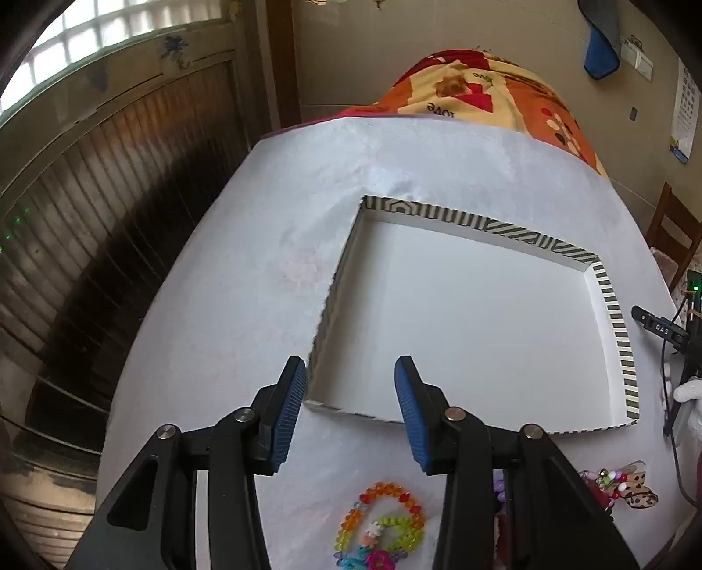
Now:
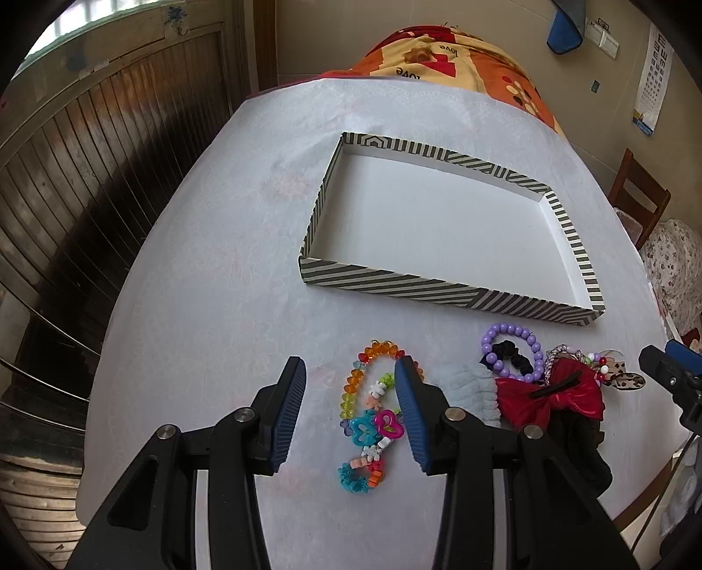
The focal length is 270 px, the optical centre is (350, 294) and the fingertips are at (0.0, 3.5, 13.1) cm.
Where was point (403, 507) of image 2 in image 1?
out of view
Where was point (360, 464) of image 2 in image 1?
out of view
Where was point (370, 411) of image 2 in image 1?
[365, 548]
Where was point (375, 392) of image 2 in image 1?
[372, 533]
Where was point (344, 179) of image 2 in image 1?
[363, 257]
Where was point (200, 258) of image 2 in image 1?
[197, 358]
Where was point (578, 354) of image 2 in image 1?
[599, 478]
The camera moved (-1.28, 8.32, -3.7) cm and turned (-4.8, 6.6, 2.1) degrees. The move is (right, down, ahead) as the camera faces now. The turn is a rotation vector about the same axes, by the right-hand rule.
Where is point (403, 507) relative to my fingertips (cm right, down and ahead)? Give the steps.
Same point in image 1: out of view, so can't triangulate
Depth by eye ≈ 14.6 cm
Right of the camera ≈ 3.8 cm
Down from the camera ≈ 15.3 cm
Offset = (right, down, depth) - fingertips = (3.8, 15.3, 14.6) - (0.0, 3.5, 13.1) = (3.8, 11.8, 1.5) cm
Would closing now pinch that exact spot? no
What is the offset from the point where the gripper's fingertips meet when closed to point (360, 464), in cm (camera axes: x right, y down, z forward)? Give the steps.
Same point in image 1: out of view, so can't triangulate
Depth by eye ≈ 15.3 cm
Right of the camera ≈ 0.7 cm
Down from the camera ≈ 11.3 cm
Offset = (right, down, depth) - fingertips = (0.7, 11.3, 15.3) - (0.0, 3.5, 13.1) = (0.7, 7.8, 2.2) cm
Would closing now pinch that exact spot? no
